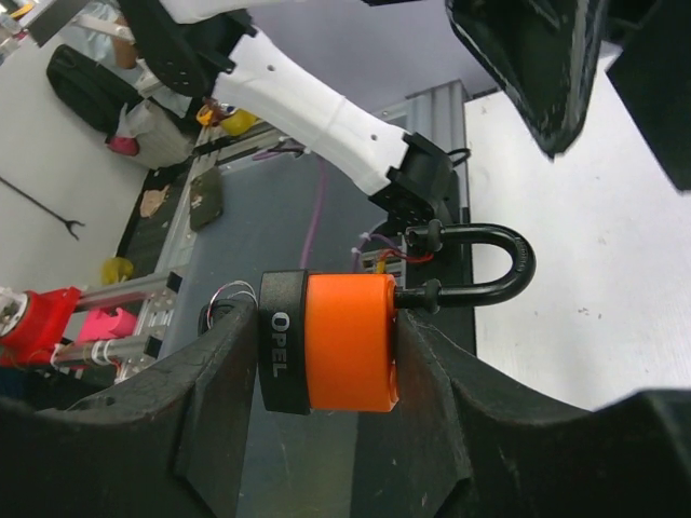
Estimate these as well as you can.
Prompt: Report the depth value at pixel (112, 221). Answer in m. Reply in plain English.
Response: The camera is 2.585 m from pixel (112, 221).

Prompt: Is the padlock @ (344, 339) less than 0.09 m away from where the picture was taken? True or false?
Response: False.

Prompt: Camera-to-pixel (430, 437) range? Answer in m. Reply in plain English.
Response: Approximately 0.095 m.

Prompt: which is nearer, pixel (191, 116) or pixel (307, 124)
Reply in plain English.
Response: Pixel (307, 124) is nearer the lens.

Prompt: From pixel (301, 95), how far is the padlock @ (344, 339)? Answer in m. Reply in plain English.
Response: I'd say 0.361 m.

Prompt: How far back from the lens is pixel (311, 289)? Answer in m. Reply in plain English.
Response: Somewhere near 0.145 m.

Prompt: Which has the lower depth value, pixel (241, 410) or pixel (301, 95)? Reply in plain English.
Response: It's pixel (241, 410).

